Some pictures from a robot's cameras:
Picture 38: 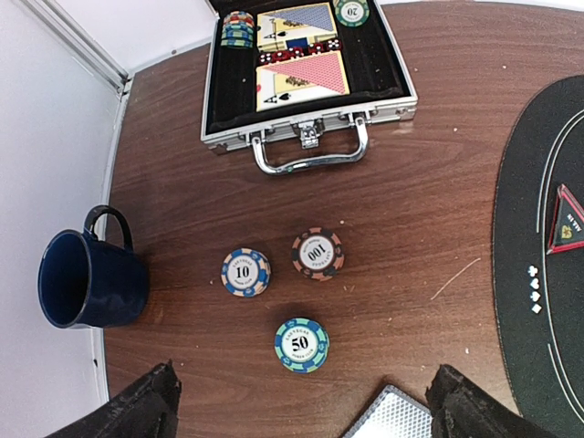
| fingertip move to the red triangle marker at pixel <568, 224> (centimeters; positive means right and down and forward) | (+24.2, -0.5, +12.9) |
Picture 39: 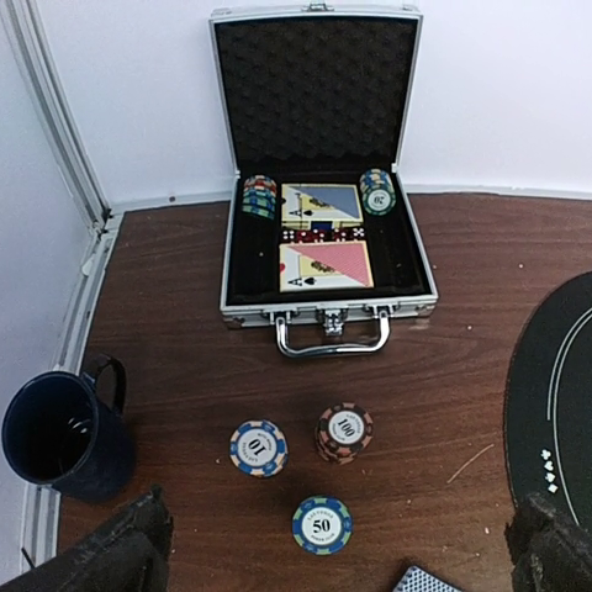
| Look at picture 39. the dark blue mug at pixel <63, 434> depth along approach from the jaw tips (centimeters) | 16.4 |
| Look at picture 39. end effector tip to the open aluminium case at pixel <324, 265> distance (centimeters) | 33.7 |
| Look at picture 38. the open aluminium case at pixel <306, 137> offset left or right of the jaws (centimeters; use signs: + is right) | +0.2 |
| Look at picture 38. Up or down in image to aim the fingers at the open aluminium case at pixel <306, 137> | up |
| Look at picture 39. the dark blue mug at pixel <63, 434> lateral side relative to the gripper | left |
